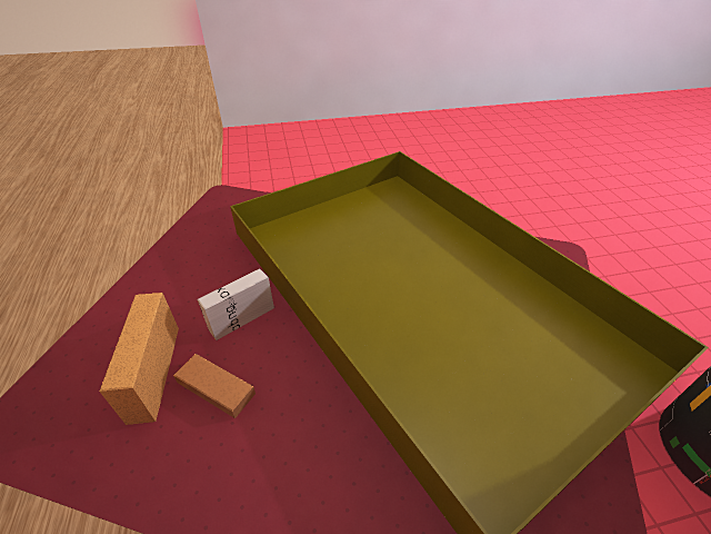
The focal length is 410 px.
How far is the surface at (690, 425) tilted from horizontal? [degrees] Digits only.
90
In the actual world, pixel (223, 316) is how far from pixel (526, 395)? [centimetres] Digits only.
23.5
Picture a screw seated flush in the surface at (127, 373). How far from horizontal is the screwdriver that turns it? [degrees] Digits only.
90
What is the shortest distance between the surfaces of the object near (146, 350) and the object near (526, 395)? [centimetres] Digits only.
8.8
